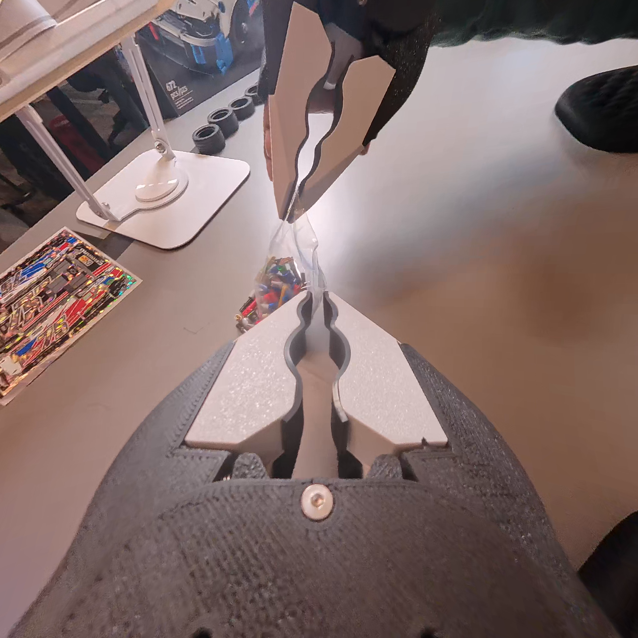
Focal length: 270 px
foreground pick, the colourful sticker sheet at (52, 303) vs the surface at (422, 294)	The surface at (422, 294).
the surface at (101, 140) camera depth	162.7 cm.
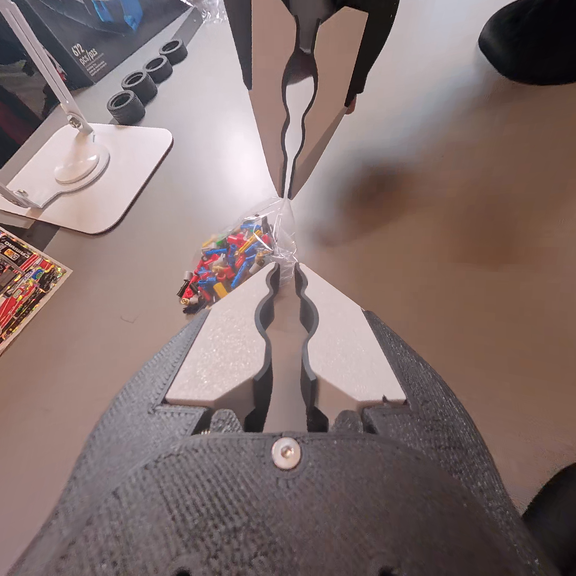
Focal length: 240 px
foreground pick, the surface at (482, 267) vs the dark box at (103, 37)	The surface at (482, 267).
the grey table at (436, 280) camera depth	18.1 cm.
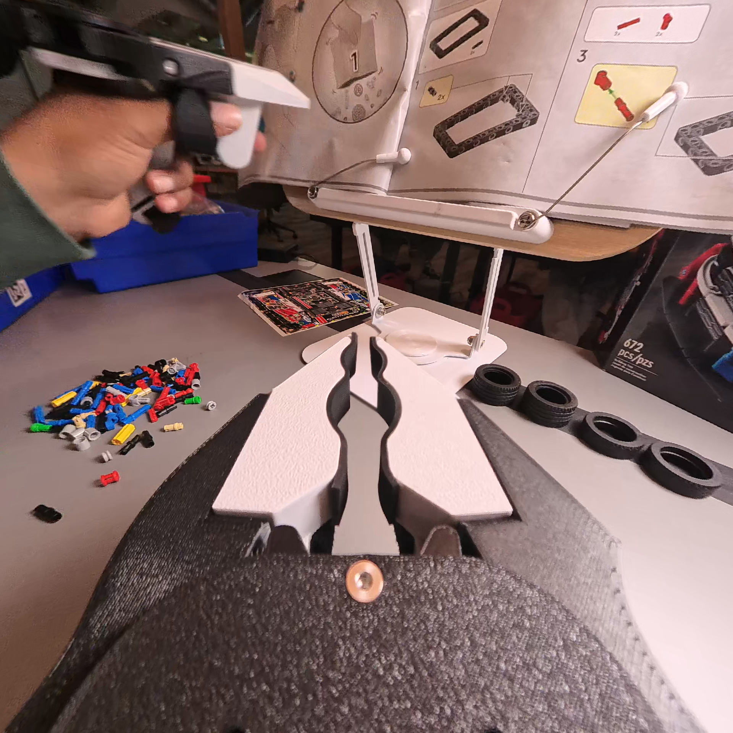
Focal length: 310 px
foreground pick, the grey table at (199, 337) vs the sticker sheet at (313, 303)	The grey table.
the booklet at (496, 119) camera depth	20.5 cm.
